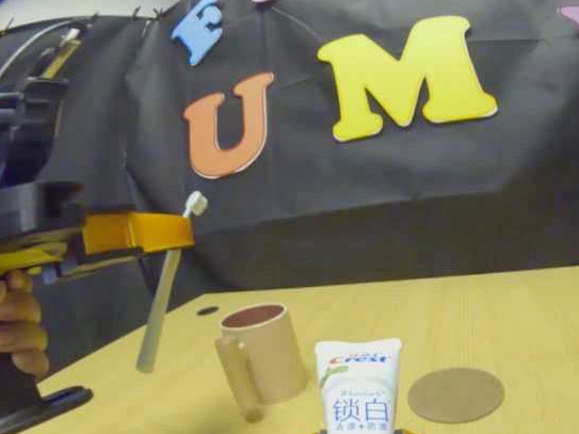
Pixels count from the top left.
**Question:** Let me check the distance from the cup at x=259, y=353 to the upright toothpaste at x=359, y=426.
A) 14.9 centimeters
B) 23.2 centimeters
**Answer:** B)

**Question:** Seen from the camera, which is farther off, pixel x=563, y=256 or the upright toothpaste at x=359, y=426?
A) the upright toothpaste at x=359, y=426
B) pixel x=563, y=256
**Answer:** B)

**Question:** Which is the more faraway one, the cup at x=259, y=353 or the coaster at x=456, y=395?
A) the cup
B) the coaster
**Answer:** A)

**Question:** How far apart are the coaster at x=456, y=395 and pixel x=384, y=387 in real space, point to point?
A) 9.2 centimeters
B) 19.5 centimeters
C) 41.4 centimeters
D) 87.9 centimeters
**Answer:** B)

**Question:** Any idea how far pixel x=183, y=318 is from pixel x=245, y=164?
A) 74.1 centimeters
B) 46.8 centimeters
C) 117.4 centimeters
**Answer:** B)

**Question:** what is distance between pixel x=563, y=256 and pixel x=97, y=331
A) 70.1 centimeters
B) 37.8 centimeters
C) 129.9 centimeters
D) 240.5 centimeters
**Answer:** C)

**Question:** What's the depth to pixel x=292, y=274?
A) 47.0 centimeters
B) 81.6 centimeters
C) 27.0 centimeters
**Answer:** B)

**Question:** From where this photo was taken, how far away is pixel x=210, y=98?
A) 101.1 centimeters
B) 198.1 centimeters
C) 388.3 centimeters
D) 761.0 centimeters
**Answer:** A)

